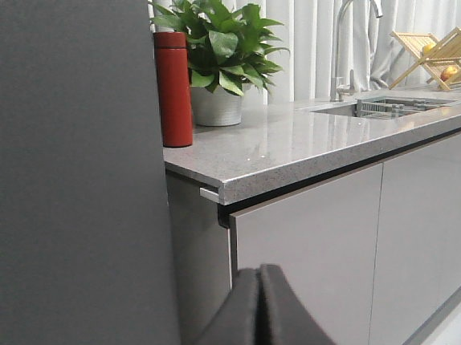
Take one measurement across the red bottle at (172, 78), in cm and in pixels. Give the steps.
True span: about 23.7 cm
Edges: (169, 32), (178, 146)
Span in pixels = sqrt((178 - 169)^2 + (146 - 32)^2) = 114 px
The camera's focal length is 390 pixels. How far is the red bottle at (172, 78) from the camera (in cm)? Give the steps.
Distance = focal length * true span / span in pixels = 390 * 23.7 / 114 = 81.1 cm
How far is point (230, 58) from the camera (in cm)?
104.0
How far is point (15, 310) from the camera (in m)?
0.472
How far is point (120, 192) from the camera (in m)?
0.551
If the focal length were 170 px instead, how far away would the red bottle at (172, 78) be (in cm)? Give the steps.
Distance = focal length * true span / span in pixels = 170 * 23.7 / 114 = 35.3 cm
